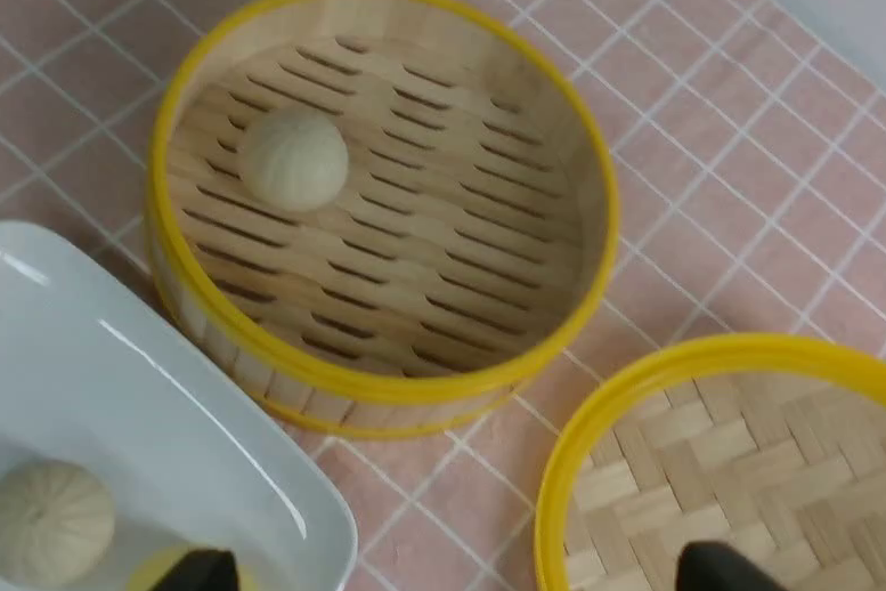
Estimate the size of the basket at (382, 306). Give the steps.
Physical size ≈ 21.6 cm
Edge pixels: (205, 36), (538, 369)
Size in the image = √((538 − 205)² + (369 − 36)²) = 471 px
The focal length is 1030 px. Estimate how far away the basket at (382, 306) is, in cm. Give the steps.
Depth = focal length × physical size ÷ size in the image = 1030 × 21.6 ÷ 471 = 47.2 cm
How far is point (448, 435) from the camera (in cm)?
50.8
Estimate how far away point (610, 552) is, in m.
0.497
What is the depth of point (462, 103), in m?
0.551
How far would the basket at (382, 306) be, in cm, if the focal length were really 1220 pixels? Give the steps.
Depth = focal length × physical size ÷ size in the image = 1220 × 21.6 ÷ 471 = 55.9 cm
